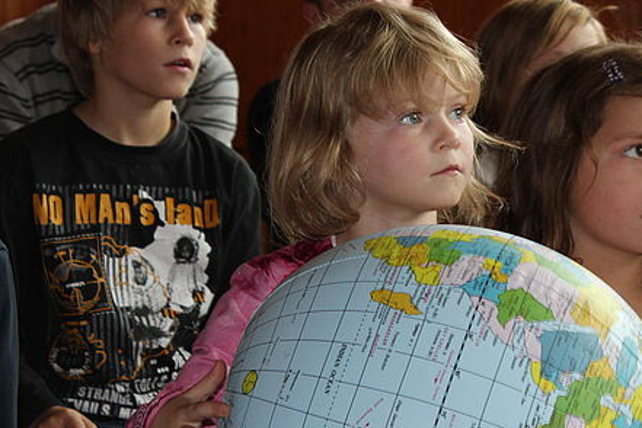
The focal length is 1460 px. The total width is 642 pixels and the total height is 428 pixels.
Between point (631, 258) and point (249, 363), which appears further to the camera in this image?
point (631, 258)

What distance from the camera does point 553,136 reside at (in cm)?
226

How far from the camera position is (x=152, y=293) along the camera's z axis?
2713mm

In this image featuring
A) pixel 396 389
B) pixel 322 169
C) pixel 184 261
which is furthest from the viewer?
pixel 184 261

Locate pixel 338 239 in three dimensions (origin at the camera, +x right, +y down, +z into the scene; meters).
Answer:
(0.02, 0.04, 2.06)

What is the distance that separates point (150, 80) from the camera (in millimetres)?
2855

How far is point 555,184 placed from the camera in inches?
87.8

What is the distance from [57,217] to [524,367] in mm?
1530

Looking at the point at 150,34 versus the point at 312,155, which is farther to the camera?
the point at 150,34

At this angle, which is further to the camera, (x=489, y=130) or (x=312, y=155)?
(x=489, y=130)

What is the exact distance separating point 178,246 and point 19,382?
0.48 meters

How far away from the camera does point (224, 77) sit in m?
3.94

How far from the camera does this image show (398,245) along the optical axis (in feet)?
4.92

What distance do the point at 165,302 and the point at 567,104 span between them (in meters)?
0.88

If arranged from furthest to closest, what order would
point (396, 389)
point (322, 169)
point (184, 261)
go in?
point (184, 261), point (322, 169), point (396, 389)

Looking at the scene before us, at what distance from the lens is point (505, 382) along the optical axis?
53.1 inches

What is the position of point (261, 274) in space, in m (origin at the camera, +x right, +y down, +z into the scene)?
(-0.08, 0.08, 2.02)

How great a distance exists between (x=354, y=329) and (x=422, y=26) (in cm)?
77

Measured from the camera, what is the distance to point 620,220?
2.15 m

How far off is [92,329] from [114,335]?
0.13 ft

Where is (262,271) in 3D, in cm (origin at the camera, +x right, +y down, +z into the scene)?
(-8, 8, 202)

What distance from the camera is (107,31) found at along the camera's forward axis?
2.93 metres

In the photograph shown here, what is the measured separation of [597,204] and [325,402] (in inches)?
35.9
